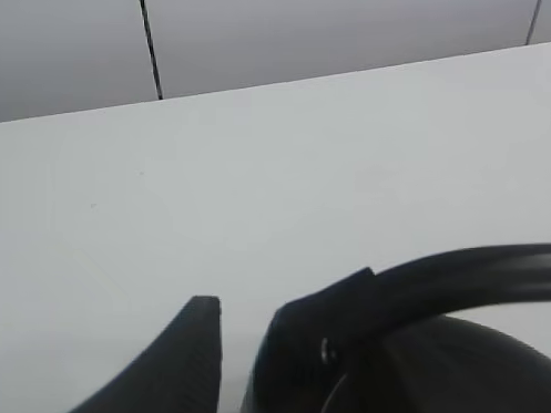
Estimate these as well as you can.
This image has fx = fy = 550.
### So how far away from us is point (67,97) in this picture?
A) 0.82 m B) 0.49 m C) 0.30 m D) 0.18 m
B) 0.49 m

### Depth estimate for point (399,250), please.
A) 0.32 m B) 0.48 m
A) 0.32 m

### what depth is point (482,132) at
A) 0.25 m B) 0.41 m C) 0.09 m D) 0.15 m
B) 0.41 m

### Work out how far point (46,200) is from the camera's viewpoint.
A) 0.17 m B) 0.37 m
B) 0.37 m

